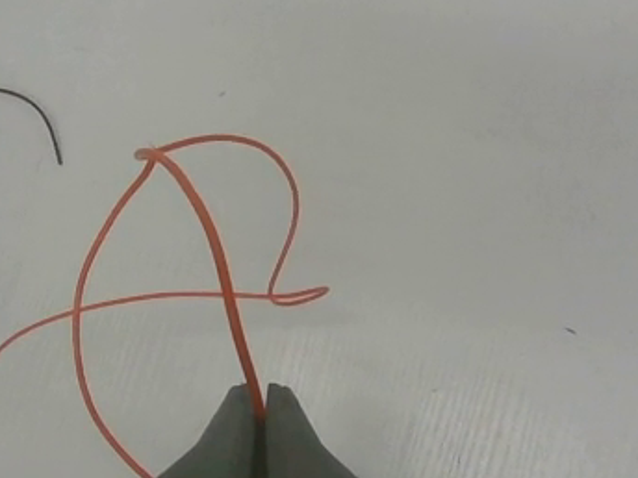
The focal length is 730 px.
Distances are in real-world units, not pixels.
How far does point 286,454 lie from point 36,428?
31.0 cm

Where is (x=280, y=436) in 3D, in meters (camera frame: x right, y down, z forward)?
(-0.006, 0.030, 0.108)

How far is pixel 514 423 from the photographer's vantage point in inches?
13.85

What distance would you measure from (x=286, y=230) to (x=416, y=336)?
0.282 ft

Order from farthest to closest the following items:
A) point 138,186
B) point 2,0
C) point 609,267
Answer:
point 2,0
point 138,186
point 609,267

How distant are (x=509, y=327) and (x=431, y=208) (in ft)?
0.233

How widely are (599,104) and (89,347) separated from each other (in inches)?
11.44

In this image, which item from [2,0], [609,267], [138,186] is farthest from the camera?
[2,0]

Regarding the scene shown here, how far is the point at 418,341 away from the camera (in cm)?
36.4

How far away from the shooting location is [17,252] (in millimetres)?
388

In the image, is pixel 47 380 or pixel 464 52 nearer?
pixel 47 380

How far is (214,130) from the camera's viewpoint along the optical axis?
1.301 ft

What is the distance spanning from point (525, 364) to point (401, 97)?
0.151 m

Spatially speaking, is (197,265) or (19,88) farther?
(19,88)

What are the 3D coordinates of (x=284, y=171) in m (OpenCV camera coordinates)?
(-0.019, -0.035, 0.388)

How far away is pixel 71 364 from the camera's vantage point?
0.372 metres

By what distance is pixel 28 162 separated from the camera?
40.0 cm

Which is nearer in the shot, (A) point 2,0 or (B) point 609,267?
(B) point 609,267

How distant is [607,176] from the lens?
0.376 meters

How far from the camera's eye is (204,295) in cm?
37.6

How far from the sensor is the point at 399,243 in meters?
0.375

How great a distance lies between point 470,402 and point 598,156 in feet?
0.456

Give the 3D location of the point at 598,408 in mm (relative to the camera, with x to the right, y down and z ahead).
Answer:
(134, 81, 351)
